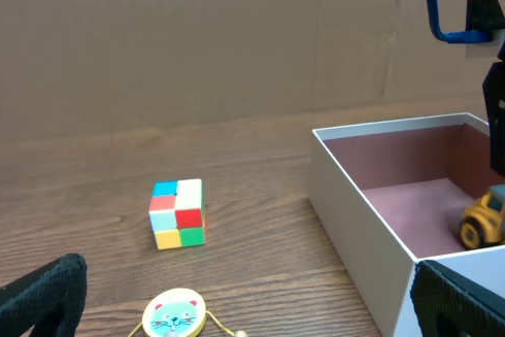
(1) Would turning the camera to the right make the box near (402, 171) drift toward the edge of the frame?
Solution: No.
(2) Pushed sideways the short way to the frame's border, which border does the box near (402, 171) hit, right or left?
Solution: Right.
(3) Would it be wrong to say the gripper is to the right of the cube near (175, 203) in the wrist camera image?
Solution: No.
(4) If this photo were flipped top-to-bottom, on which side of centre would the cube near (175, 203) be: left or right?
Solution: Left.
